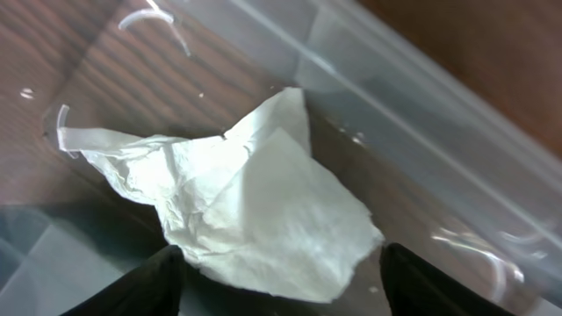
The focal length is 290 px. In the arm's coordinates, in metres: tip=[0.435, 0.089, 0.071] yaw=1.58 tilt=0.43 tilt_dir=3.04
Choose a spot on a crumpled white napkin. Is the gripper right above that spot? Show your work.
Crumpled white napkin: pixel (255, 215)
Where the gripper would land: (276, 221)
Offset right in the picture: about -0.011 m
Offset up in the picture: about 0.002 m
Picture right, in the arm's axes = (cos(yaw), sin(yaw)) = (cos(1.58), sin(1.58)) = (-0.009, 1.000)
Picture up, in the arm's axes = (-sin(yaw), cos(yaw)) = (-1.000, -0.009)
Move = offset right * picture right + offset up * picture up = -0.011 * (-0.009, 1.000) + 0.002 * (-1.000, -0.009) = (-0.002, -0.011) m
Goal = tip + move = (0.435, 0.089) + (-0.002, -0.011) = (0.433, 0.078) m
Distance to move = sqrt((-0.002)^2 + (-0.011)^2) = 0.011 m
Lined up (within 0.02 m)? 0.011 < 0.02, so yes
